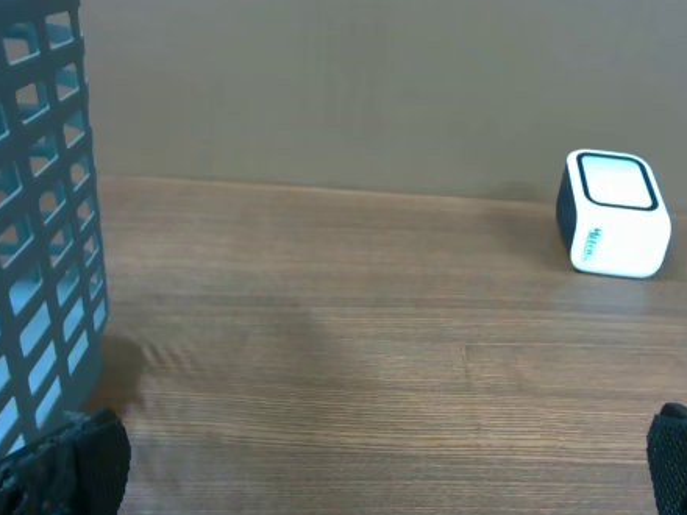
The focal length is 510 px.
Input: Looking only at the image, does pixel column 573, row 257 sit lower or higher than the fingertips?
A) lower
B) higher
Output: B)
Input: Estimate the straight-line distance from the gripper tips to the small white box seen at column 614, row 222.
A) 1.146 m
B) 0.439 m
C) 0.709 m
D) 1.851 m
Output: B)
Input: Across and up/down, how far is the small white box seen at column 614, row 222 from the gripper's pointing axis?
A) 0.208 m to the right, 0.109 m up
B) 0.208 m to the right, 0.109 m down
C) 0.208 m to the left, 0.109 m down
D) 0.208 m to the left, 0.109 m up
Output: B)
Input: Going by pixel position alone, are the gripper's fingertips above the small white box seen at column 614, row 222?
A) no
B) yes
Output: A)
